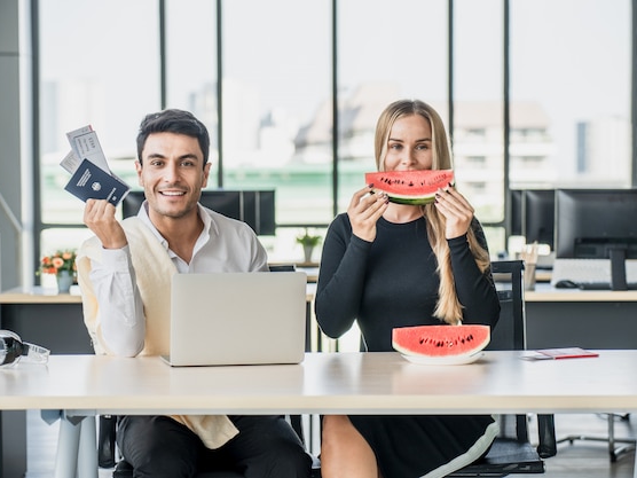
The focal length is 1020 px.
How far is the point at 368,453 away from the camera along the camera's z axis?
236cm

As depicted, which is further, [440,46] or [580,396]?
[440,46]

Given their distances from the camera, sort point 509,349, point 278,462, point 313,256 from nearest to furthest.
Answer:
point 278,462 → point 509,349 → point 313,256

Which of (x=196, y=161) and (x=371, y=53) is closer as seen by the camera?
(x=196, y=161)

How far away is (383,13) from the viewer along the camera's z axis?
25.9 ft

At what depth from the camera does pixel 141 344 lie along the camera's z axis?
8.43 ft

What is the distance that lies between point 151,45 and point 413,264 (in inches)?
221

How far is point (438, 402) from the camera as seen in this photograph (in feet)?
6.75

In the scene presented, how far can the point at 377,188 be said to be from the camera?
267 cm

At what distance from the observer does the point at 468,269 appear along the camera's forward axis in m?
2.67

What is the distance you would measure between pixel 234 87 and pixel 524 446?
568cm

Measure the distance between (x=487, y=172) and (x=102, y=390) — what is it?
6.16 meters

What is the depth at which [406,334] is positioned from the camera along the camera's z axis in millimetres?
2500

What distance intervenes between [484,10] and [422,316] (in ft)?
18.6

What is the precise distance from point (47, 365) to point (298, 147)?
570 centimetres

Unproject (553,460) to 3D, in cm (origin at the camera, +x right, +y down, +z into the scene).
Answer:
(104, 98, 448)

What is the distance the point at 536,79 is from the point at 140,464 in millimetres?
6183

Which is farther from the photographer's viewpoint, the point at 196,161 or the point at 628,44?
the point at 628,44

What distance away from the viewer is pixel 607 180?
8013 mm

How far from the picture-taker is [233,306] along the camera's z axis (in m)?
2.29

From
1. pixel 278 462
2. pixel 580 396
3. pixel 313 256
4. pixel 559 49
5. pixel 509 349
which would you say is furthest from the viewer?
pixel 559 49

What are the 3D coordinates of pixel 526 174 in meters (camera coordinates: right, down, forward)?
(1.63, -0.50, 7.96)

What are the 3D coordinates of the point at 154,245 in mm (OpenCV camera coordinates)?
(-426, 18, 2636)
